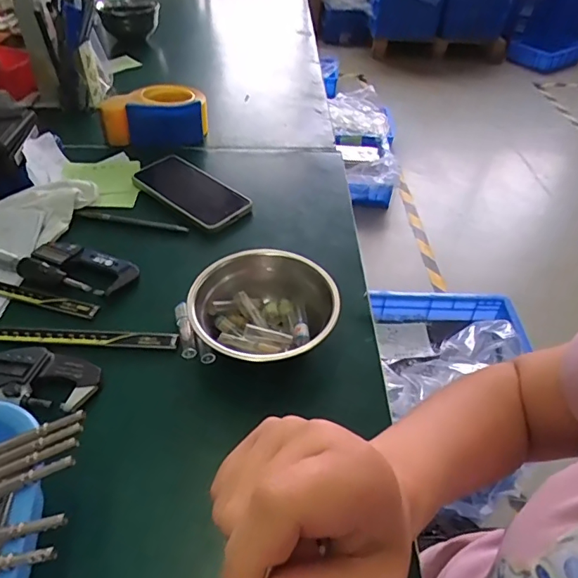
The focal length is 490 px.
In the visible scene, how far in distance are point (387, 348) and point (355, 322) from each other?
18.08 inches

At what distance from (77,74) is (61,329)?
1.406 feet

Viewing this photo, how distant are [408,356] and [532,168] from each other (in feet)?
4.30

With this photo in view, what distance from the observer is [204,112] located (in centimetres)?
66.7

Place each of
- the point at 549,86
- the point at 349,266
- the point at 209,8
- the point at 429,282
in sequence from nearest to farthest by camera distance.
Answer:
1. the point at 349,266
2. the point at 429,282
3. the point at 209,8
4. the point at 549,86

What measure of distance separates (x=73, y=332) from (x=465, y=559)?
1.235 feet

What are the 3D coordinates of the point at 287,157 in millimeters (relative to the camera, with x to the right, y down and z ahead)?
(-2, -180, 668)

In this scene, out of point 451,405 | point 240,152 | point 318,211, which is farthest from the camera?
point 240,152

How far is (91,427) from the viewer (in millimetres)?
380

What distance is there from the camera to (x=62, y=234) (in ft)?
1.77

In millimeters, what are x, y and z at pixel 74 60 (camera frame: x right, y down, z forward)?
(-296, -316, 676)

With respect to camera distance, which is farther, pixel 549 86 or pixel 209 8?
pixel 549 86

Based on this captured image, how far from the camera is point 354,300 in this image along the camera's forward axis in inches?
19.25

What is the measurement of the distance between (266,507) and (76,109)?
73.6 cm

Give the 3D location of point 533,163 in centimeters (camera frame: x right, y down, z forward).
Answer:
(91.9, -47.2, 183.8)

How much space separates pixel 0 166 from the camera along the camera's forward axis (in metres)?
0.54

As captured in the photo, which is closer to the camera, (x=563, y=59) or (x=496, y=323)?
(x=496, y=323)

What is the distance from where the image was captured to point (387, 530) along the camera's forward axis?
0.573 feet

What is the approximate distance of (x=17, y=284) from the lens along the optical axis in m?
0.48

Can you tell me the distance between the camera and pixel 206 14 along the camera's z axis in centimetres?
182.8

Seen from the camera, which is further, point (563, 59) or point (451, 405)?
point (563, 59)

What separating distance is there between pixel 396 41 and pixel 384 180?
2.130ft

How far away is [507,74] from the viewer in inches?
77.29
